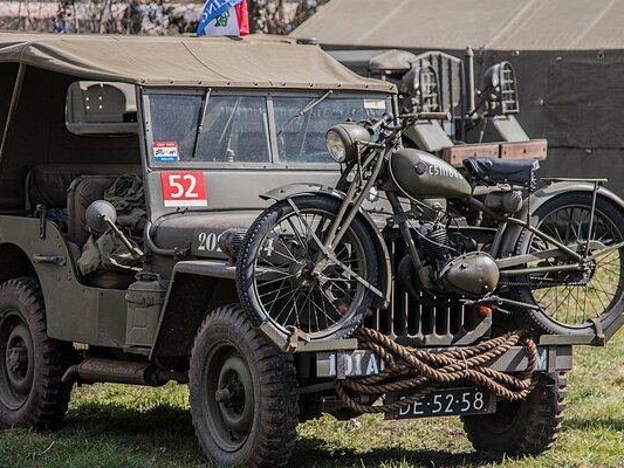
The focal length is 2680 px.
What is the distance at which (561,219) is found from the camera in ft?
37.4

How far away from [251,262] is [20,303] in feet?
12.3

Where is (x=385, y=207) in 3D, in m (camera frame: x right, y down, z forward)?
(0.35, -0.13, 12.76)

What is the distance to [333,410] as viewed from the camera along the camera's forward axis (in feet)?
36.1

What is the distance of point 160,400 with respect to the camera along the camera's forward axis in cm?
1489

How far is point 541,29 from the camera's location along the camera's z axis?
97.2 feet

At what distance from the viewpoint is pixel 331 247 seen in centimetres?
1031

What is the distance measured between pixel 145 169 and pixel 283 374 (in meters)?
2.24

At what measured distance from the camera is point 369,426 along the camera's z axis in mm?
13551

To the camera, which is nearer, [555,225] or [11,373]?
[555,225]

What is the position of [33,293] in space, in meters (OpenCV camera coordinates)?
(-1.42, 0.30, 13.64)

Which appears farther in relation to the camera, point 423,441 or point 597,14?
point 597,14

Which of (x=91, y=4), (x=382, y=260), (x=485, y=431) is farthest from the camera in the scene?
(x=91, y=4)

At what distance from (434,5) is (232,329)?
71.8 ft

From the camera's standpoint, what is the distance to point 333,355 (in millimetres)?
10435

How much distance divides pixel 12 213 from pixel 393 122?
3816mm

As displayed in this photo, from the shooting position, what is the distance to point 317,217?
10667 millimetres

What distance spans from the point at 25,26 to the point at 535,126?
10.3 meters

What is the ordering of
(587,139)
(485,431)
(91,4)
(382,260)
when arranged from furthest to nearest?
1. (91,4)
2. (587,139)
3. (485,431)
4. (382,260)

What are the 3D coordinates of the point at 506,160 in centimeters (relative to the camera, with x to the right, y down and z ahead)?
(80, -30, 1105)

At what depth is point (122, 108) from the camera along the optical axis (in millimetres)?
13910

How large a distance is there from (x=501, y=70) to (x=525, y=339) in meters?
15.5
